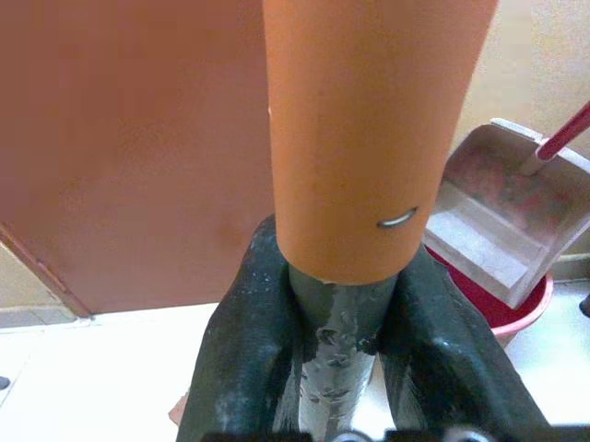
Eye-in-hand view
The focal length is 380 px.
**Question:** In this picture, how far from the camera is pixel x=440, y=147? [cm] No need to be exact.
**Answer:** 6 cm

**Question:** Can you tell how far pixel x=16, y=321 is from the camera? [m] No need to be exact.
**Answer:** 1.01 m

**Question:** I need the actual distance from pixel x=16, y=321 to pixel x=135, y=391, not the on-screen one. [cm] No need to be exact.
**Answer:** 44 cm

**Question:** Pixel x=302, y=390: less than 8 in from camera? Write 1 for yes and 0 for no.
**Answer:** 1

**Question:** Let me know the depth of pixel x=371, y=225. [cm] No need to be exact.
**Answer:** 6 cm

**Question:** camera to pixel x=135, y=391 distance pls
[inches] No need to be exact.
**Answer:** 33 in

